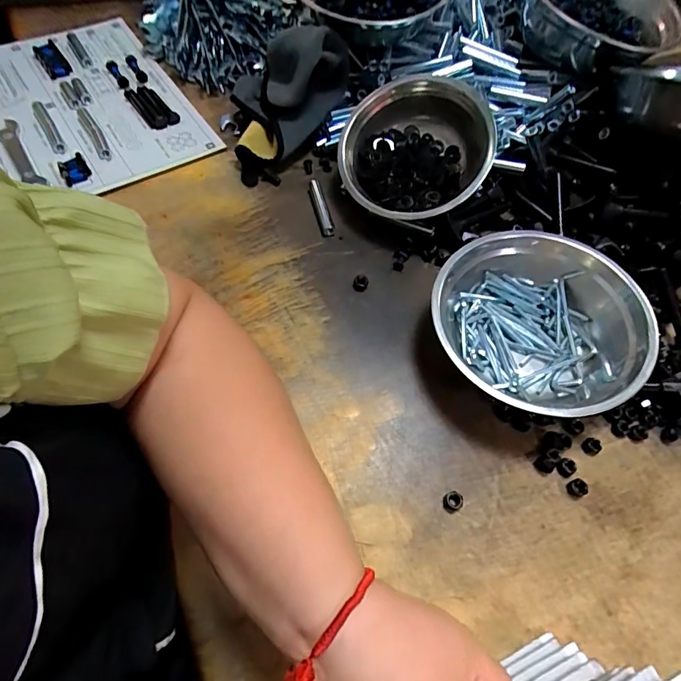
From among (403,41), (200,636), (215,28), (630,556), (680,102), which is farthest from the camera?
(215,28)

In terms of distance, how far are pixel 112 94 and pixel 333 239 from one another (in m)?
0.407

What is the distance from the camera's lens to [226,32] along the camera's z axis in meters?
0.682

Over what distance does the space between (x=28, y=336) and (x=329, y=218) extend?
43.5 centimetres

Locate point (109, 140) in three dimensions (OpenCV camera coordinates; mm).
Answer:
(-319, -277, 611)

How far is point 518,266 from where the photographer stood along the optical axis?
19.93 inches

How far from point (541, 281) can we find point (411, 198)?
0.612ft

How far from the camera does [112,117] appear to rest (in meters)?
0.629

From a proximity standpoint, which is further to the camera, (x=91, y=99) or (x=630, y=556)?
(x=91, y=99)

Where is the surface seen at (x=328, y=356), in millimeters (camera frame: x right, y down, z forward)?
(-13, 18, 485)

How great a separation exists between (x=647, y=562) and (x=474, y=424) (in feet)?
0.634

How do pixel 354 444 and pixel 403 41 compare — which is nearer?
pixel 354 444

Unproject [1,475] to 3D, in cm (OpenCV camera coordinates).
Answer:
(-12.8, 5.1, 16.7)

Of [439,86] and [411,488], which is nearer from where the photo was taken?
[411,488]

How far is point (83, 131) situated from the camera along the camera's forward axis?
615 mm

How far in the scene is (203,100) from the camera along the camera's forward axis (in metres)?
0.677

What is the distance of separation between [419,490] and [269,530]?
0.768 feet

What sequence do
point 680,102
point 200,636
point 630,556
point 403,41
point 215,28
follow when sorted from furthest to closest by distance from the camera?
point 215,28 > point 403,41 > point 680,102 > point 630,556 > point 200,636

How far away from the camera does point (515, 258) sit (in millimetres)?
499

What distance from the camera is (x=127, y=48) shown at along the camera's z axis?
706 millimetres

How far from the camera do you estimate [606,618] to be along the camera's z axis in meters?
0.384

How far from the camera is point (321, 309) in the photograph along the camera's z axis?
0.511 m

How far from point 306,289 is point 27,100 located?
48.9cm
